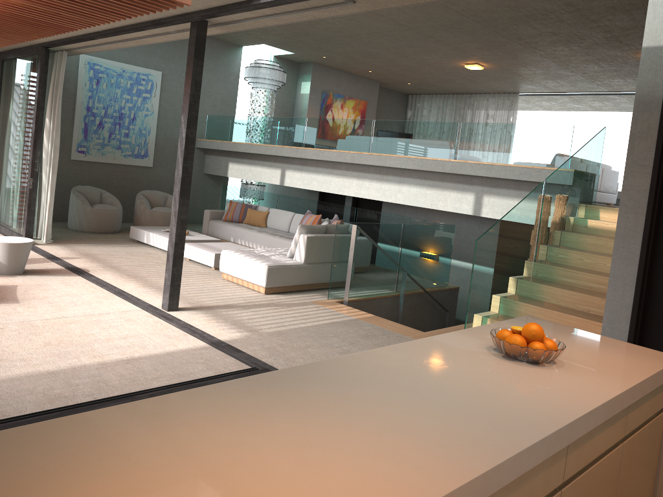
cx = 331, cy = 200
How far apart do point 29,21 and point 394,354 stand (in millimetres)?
5383

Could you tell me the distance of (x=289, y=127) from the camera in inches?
438

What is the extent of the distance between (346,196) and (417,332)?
6.48m

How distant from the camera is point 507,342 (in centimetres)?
240

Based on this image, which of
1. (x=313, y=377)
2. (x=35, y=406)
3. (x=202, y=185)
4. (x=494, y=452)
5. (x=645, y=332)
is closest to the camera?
(x=494, y=452)

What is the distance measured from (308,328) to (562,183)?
3373mm

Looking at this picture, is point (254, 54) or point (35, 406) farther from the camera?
point (254, 54)

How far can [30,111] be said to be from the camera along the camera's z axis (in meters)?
8.52

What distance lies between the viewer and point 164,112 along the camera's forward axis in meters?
12.4

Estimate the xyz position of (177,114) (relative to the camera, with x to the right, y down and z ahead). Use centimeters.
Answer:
(-341, -190, 1267)

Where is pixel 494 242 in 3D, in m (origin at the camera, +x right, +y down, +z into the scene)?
(1.61, 0.42, 5.66)

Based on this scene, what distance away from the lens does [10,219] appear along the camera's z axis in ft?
29.3

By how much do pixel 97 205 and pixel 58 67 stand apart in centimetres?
268

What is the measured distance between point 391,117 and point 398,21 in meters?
8.03

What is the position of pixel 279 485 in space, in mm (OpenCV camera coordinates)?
(-116, 637, 1278)

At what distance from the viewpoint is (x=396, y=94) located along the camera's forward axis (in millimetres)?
17923

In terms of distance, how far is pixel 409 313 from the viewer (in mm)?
8257

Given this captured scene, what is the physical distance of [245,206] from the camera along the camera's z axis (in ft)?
36.3

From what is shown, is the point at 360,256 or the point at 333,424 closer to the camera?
the point at 333,424

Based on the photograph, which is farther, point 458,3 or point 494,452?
point 458,3

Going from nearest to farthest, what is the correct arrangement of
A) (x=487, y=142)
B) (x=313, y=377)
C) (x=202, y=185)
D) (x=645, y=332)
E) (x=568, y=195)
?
(x=313, y=377) < (x=645, y=332) < (x=568, y=195) < (x=487, y=142) < (x=202, y=185)

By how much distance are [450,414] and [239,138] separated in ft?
35.8

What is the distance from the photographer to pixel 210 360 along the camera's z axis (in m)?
4.60
